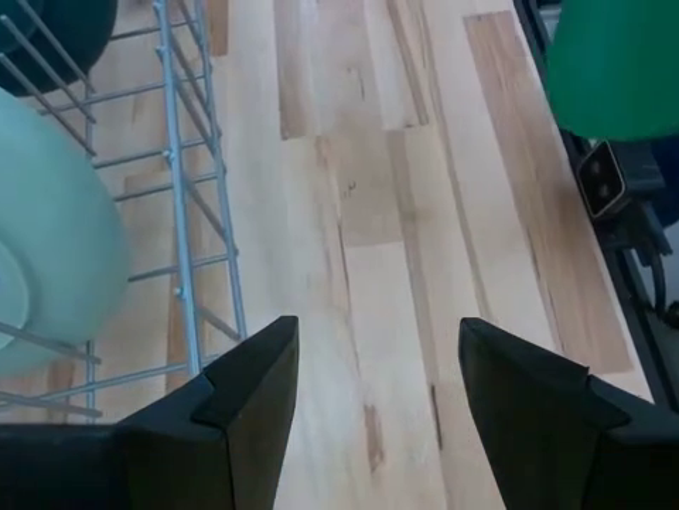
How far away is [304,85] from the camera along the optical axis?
0.409 meters

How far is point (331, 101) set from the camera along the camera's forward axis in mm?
399

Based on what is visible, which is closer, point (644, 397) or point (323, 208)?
point (644, 397)

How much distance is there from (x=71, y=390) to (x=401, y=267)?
0.226 metres

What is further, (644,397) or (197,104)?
(197,104)

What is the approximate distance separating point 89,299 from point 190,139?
201 mm

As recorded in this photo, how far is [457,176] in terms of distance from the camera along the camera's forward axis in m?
0.359

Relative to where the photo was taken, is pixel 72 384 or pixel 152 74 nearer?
pixel 72 384

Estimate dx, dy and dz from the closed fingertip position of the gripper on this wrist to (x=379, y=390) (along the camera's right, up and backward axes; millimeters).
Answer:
(17, -69, -191)

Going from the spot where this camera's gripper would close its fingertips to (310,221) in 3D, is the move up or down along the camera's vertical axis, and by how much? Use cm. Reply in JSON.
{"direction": "up", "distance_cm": 4.6}

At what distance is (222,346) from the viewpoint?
32.2 cm

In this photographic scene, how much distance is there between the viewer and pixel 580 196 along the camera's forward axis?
343 mm

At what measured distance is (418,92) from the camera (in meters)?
0.395

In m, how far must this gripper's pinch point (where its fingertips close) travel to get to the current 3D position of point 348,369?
0.206

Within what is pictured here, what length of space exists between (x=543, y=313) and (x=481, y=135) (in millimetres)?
152

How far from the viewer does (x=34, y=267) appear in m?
0.211

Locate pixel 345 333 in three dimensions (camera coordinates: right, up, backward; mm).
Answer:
(4, -54, -317)

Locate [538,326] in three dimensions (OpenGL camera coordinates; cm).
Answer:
(13.4, -4.8, -30.8)

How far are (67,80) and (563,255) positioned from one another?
40.1cm

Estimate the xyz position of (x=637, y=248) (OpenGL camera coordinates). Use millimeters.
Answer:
(196, 4, -300)

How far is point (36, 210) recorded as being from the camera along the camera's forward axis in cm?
20.2

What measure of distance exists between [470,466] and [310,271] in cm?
16.6

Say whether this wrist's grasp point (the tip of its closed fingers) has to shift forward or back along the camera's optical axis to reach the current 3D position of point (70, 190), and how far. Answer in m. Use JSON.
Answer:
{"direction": "forward", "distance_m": 0.100}

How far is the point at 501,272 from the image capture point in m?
0.325

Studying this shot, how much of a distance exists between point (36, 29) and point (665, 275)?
458 mm
